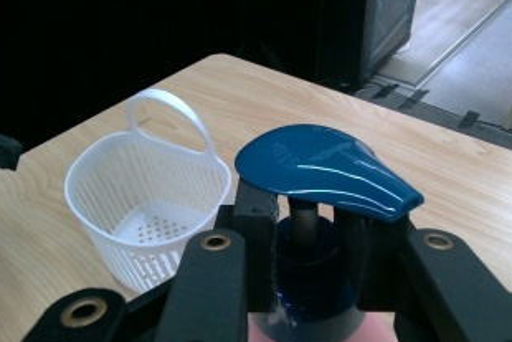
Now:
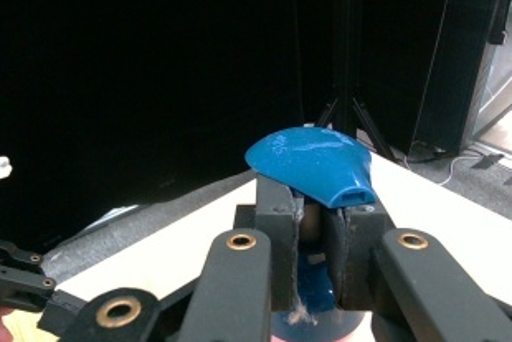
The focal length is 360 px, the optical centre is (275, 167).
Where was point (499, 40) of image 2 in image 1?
out of view
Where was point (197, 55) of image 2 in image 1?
[91, 1]
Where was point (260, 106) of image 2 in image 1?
[167, 53]
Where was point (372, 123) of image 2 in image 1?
[279, 64]
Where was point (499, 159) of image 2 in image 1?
[395, 88]
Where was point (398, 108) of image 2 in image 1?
[300, 46]
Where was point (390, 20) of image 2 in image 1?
out of view
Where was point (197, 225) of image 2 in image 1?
[90, 128]
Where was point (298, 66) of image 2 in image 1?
[200, 12]
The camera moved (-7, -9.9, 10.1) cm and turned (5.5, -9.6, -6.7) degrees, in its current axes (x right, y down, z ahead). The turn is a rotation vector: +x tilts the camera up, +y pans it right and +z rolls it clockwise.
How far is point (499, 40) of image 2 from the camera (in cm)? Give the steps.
Same point in image 1: out of view, so can't triangulate
Depth ≈ 118.6 cm
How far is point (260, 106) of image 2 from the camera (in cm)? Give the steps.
Same point in image 1: (167, 53)
Lens distortion: small
Without the rotation = (167, 53) rotated by (-5.5, 9.6, 6.7) degrees = (243, 85)
Disparity in y = 85 - 106 = -21 px
Pixels from centre = 85 - 167 = -82 px
Depth = (focal length · move down - pixels from centre · move ahead) / disparity = (360 · (-9.9) - (-82) · 10.1) / (-21) = (-3564 - (-828.2)) / (-21) = -2735.8 / (-21) = 130.3 cm
